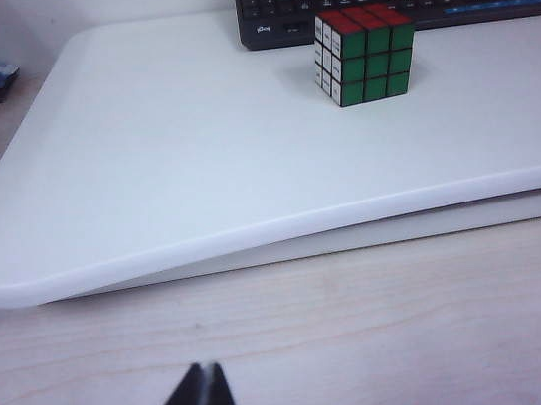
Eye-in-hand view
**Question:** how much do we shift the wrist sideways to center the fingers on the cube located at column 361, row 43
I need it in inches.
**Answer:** Right by 3.4 in

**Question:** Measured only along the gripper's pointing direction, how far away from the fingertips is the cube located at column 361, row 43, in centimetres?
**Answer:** Approximately 27.8 cm

